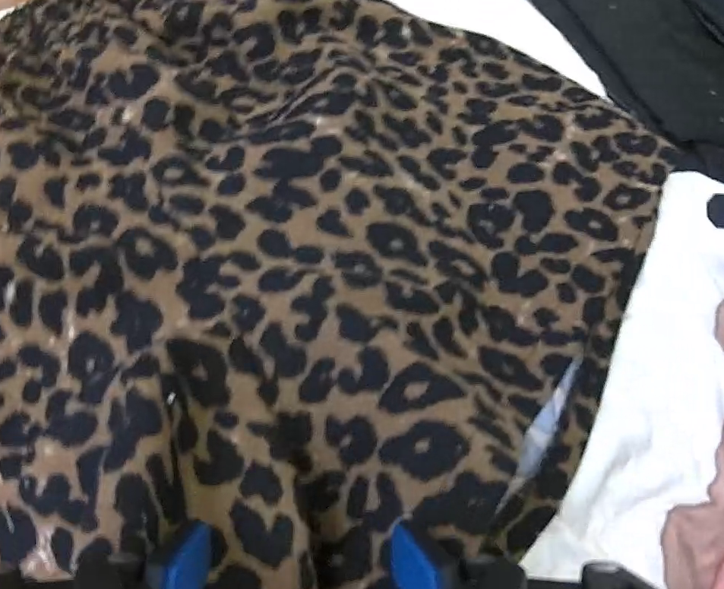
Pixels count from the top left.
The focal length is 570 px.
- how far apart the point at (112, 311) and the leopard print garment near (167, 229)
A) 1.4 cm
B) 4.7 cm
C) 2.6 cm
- B
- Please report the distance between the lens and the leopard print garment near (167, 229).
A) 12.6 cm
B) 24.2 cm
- B
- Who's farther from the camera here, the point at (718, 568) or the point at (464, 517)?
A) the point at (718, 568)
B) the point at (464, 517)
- A
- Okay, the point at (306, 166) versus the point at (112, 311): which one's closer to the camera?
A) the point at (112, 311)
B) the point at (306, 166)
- A
